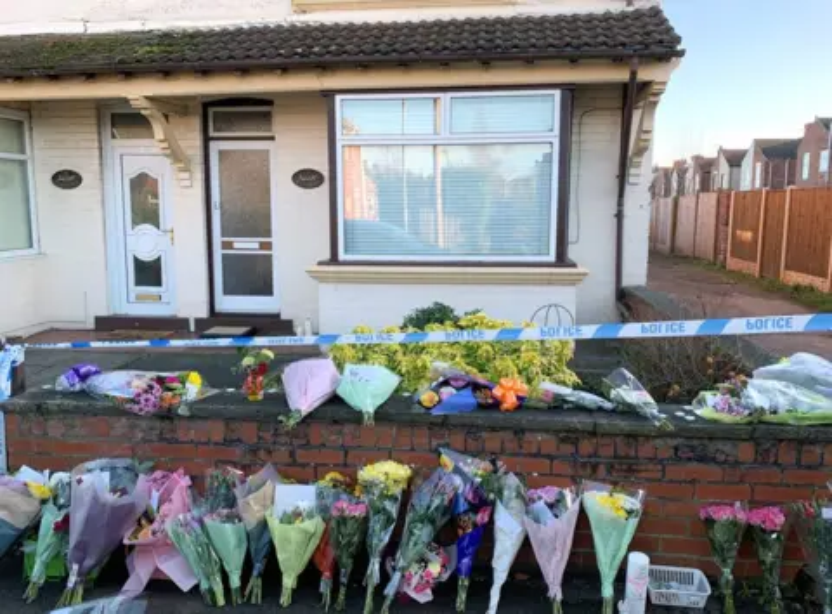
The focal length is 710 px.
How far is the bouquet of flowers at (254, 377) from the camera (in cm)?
342.3
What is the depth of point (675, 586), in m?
2.836
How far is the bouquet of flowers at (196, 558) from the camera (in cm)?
285.4
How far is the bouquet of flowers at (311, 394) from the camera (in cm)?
321.3
